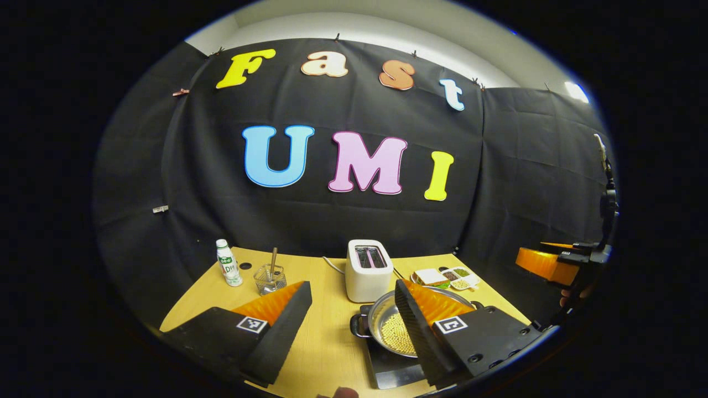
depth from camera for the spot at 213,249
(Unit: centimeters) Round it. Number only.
72
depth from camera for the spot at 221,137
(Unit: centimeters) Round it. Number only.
63
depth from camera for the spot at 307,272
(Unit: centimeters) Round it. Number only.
64
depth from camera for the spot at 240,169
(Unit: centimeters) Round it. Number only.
69
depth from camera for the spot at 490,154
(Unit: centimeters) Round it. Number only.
82
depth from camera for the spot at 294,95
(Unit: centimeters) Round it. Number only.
66
